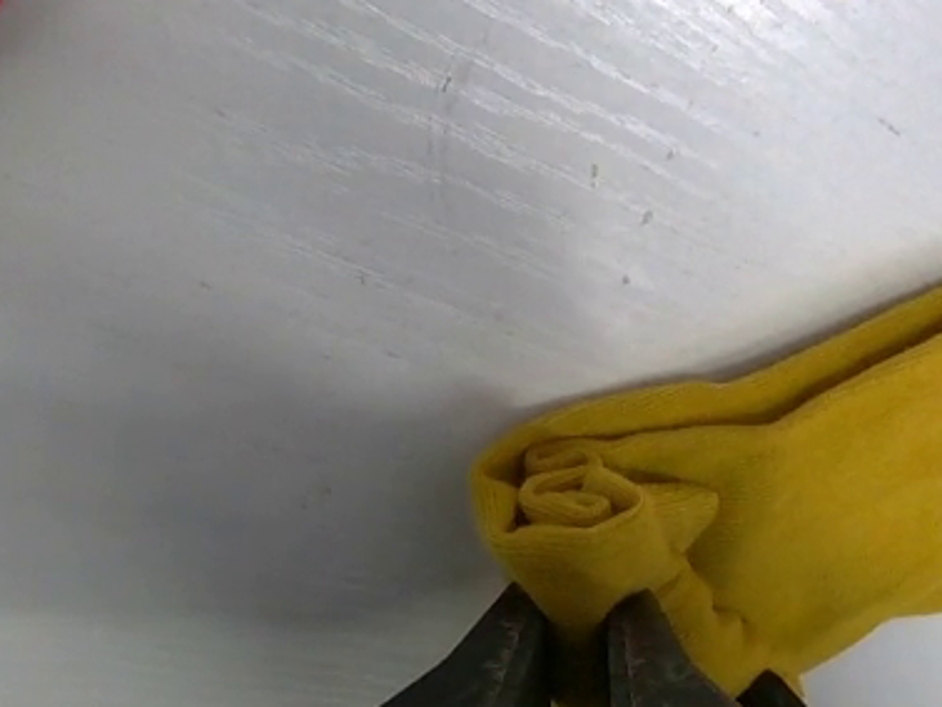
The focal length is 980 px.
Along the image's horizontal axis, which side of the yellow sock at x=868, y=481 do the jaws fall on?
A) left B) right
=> A) left
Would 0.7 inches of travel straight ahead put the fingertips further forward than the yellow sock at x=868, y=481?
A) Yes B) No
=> B) No
